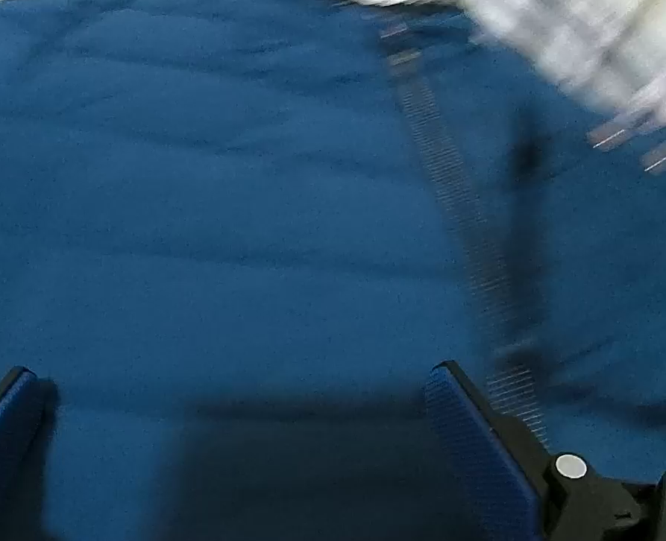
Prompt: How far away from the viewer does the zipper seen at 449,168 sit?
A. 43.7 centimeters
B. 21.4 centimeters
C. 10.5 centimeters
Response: B. 21.4 centimeters

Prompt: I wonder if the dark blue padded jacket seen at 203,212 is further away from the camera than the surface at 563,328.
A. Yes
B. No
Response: B. No

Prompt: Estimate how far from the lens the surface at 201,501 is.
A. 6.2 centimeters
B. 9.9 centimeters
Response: B. 9.9 centimeters

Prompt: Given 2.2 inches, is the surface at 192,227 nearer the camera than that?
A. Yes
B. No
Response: B. No

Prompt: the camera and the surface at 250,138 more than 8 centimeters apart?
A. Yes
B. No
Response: A. Yes

